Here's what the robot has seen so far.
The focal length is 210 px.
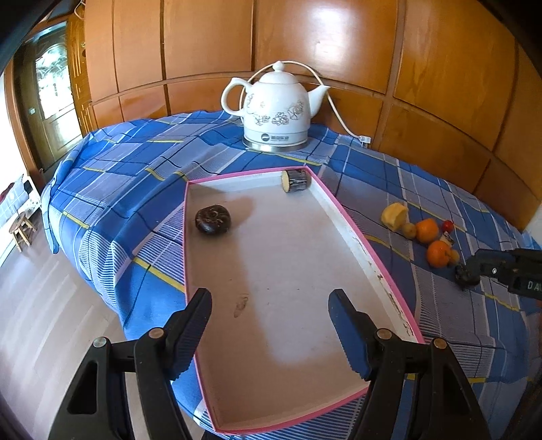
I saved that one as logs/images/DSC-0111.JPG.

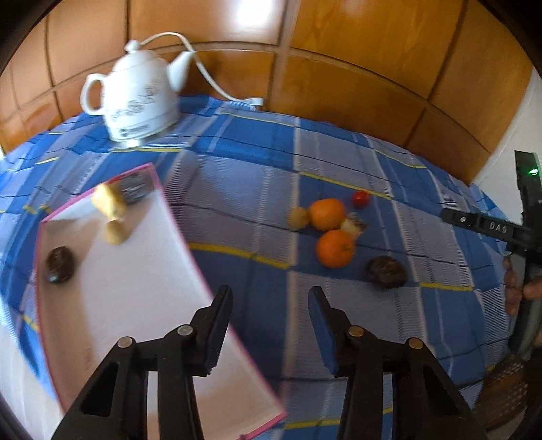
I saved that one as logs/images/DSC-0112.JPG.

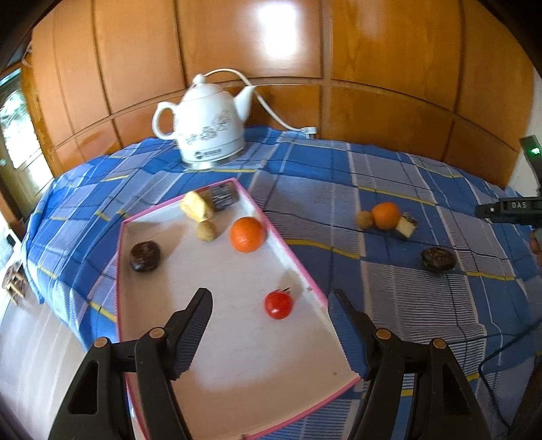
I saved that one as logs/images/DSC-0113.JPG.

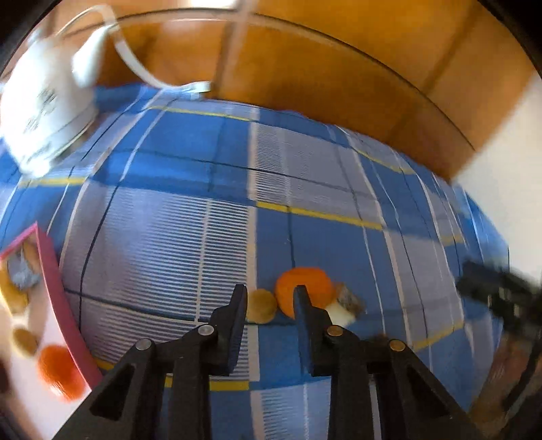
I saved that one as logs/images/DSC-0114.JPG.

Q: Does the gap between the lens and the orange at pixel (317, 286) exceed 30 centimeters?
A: nope
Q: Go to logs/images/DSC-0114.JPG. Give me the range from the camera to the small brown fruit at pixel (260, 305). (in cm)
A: ~14 centimeters
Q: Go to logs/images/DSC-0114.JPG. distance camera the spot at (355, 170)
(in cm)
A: ~29 centimeters
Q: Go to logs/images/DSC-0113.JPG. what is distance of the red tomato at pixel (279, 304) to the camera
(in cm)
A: ~17 centimeters
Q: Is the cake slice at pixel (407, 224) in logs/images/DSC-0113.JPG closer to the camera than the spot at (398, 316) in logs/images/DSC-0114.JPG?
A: nope
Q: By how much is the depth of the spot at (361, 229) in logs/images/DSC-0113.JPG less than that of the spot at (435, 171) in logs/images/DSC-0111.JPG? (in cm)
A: 18 centimeters
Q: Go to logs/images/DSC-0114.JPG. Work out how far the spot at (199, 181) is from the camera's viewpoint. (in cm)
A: ~19 centimeters
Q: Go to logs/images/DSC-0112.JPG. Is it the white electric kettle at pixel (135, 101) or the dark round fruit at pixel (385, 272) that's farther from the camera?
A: the white electric kettle
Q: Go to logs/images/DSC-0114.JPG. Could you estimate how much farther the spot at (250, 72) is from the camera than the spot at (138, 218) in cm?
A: ~12 centimeters
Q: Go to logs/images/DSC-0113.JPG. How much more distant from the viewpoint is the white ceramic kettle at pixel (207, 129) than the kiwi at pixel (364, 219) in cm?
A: ~9 centimeters
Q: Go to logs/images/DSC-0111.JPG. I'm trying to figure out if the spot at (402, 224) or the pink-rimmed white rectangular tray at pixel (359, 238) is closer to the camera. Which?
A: the pink-rimmed white rectangular tray at pixel (359, 238)
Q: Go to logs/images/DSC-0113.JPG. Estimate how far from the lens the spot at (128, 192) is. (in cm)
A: ~36 centimeters
